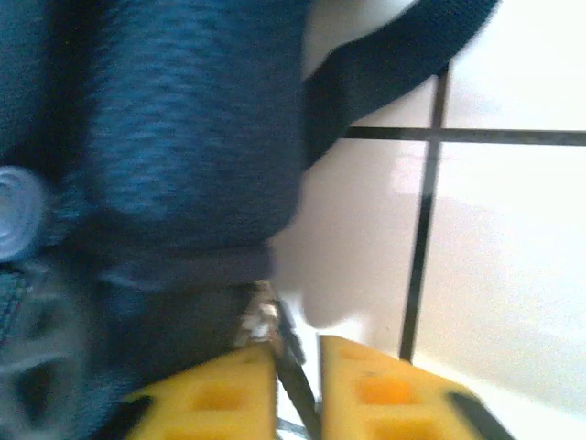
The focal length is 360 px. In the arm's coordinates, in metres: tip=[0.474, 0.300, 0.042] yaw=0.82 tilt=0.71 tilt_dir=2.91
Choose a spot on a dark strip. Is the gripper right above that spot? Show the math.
Dark strip: at (295, 385)
Spot straight below the gripper: (331, 340)
Error right in the image ~ -0.001 m
Error up in the image ~ -0.006 m
Image right, in the arm's axes = (cos(yaw), sin(yaw)) = (cos(0.82), sin(0.82)) = (0.682, 0.731)
Image up, in the arm's axes = (-sin(yaw), cos(yaw)) = (-0.731, 0.682)
Move = error right * image right + error up * image up = -0.001 * (0.682, 0.731) + (-0.006) * (-0.731, 0.682) = (0.004, -0.005) m
Goal = tip + move = (0.474, 0.300) + (0.004, -0.005) = (0.478, 0.295) m
Length of the move = sqrt(0.004**2 + (-0.005)**2) = 0.006 m
Lined up (within 0.02 m)? 0.006 < 0.02, so yes
